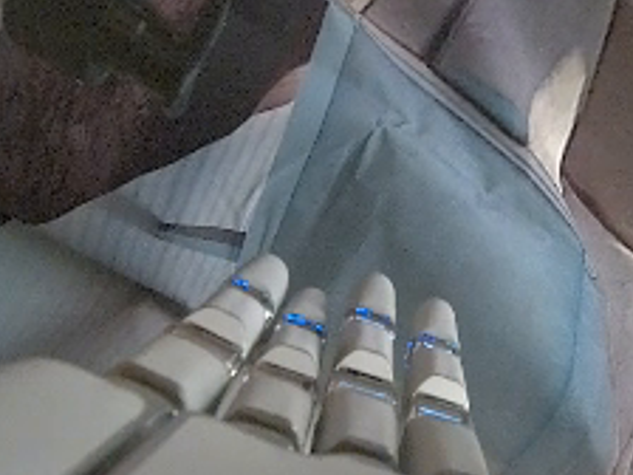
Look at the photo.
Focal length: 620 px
The z-distance from the camera to the spot at pixel x=524, y=52 is 48.8 cm.
Between the spot at pixel x=24, y=4 and the spot at pixel x=507, y=128, the one closer to the camera is the spot at pixel x=24, y=4.
The camera is separated from the spot at pixel x=343, y=7 by 44.9 cm.
The camera's distance to the spot at pixel x=408, y=114 comes out to 44.2 cm.
